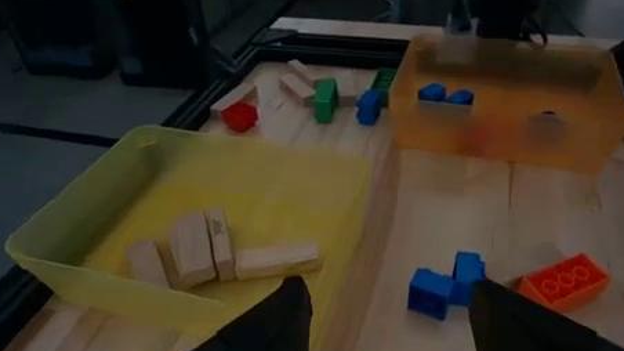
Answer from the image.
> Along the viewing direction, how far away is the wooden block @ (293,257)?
393 mm.
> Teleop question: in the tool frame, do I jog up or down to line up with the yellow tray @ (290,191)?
Down.
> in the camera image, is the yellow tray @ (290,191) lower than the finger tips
No.
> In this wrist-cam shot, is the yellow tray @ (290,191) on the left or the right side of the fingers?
Left.
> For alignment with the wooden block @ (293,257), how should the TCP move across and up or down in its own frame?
67 mm left / 106 mm down.
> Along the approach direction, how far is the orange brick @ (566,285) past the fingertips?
221 mm.
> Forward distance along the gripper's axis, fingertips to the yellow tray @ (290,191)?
352 mm.
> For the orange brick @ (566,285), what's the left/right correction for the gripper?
157 mm right.
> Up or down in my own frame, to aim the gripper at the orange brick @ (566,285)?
Down.
